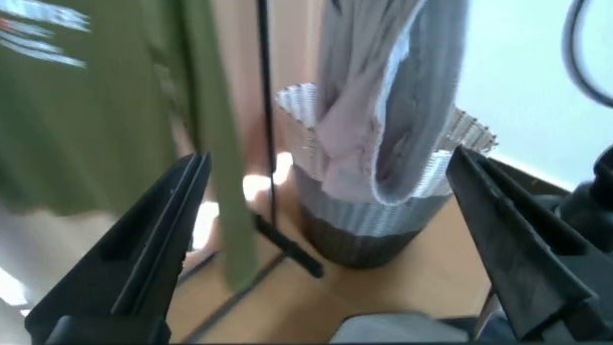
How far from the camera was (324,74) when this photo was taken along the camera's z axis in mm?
594

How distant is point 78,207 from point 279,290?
21.50 inches

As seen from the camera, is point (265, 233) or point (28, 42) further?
point (265, 233)

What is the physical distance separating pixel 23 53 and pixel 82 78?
67mm

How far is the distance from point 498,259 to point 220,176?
33.5cm

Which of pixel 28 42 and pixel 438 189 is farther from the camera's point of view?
pixel 438 189

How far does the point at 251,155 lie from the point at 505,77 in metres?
0.874

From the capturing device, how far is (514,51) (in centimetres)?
102.8

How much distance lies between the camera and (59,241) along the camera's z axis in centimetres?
70.3

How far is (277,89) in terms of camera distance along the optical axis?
103.0 cm

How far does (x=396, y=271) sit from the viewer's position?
98.9 cm

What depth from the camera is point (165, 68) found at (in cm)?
31.6

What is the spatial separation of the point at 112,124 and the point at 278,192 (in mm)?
765

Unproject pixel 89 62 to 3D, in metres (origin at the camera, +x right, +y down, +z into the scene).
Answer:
(-0.227, -0.115, 0.339)

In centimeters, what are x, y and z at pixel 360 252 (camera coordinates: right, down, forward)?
(14.9, 22.0, 91.2)

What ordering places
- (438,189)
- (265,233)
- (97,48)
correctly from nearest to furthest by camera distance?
(97,48)
(438,189)
(265,233)

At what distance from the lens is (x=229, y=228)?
46.8 centimetres

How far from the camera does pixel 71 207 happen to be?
557 millimetres

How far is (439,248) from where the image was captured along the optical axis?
41.82 inches

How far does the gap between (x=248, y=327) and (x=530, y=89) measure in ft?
3.686

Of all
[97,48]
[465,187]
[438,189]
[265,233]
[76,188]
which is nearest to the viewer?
[465,187]

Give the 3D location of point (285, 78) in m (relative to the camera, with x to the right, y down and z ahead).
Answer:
(-0.068, -0.298, 1.041)

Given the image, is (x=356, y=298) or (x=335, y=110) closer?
(x=335, y=110)
